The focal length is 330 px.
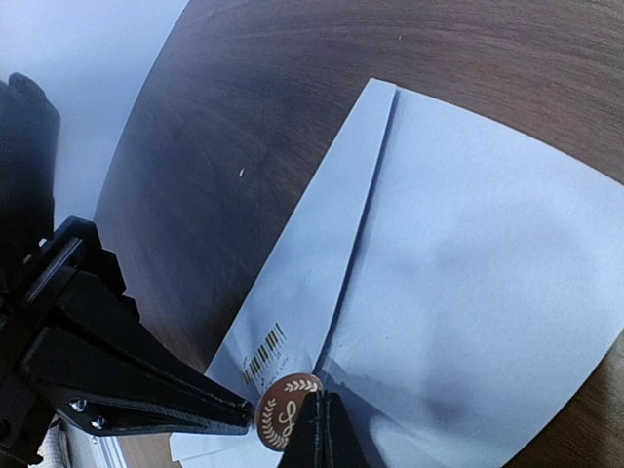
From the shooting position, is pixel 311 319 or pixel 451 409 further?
pixel 311 319

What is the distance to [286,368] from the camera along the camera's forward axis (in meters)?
0.111

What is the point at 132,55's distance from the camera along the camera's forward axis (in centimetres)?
38.6

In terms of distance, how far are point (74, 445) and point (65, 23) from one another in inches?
27.51

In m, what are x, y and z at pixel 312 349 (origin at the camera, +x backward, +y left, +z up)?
(-0.106, 0.001, -0.039)

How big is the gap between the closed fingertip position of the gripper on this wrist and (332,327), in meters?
0.027

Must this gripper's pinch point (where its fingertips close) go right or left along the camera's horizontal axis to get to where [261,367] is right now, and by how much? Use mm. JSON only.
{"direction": "left", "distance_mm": 23}

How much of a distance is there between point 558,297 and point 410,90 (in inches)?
3.17

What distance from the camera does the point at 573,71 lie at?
0.220ft

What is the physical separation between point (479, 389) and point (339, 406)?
1.47 inches

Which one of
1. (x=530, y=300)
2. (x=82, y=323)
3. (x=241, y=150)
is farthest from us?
(x=241, y=150)

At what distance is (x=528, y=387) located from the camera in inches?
2.46

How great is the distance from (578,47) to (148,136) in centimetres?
34.8

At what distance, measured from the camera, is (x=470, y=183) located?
8.4 centimetres

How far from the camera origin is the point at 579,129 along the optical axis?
6.5 centimetres

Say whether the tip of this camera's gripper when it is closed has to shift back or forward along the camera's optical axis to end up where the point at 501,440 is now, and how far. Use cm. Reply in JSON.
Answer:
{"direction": "back", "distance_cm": 2.9}

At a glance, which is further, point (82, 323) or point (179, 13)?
point (179, 13)

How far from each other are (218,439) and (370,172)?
13.5 cm

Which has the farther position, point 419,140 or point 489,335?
point 419,140

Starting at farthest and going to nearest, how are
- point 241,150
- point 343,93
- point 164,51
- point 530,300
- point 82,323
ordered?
point 164,51
point 241,150
point 343,93
point 82,323
point 530,300

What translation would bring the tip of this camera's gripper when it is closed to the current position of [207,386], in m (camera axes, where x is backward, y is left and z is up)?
(-0.008, 0.039, 0.002)

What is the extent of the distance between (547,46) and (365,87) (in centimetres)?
6.9

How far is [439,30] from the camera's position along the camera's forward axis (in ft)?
0.328

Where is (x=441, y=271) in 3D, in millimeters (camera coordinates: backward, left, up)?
(-85, -34, -11)

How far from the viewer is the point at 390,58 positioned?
4.45 inches

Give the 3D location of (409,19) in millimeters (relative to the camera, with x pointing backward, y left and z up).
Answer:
(-110, -37, 85)

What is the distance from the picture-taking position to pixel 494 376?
0.069 metres
